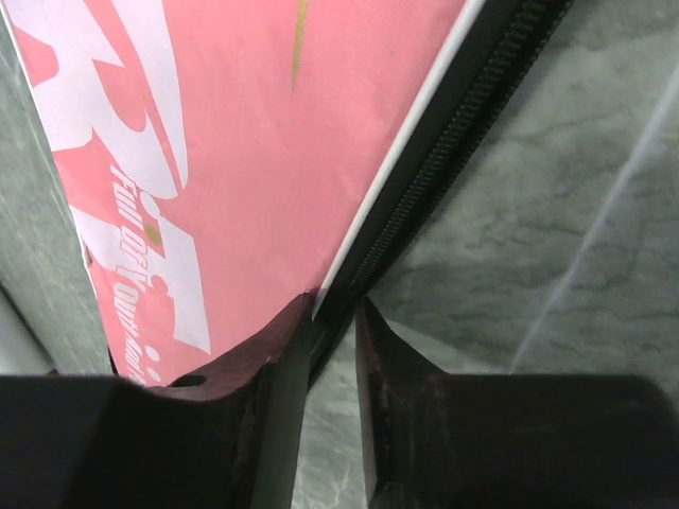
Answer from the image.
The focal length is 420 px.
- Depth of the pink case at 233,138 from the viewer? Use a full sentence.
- From the viewpoint of this photo, the pink case at 233,138 is 13.6 cm away.
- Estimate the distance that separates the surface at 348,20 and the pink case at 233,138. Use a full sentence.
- The segment joining the surface at 348,20 and the pink case at 233,138 has a length of 5.7 cm.
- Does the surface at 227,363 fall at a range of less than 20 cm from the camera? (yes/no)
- yes
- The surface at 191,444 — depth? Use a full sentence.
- From the look of it, the surface at 191,444 is 4.9 cm from the camera.
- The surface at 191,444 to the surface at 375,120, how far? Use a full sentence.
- The actual distance between the surface at 191,444 and the surface at 375,120 is close to 8.4 cm.
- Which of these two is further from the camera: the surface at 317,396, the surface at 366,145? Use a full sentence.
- Measured from the camera, the farther of the surface at 317,396 and the surface at 366,145 is the surface at 317,396.
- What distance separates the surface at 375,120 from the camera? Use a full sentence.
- The surface at 375,120 lies at roughly 10.5 cm from the camera.
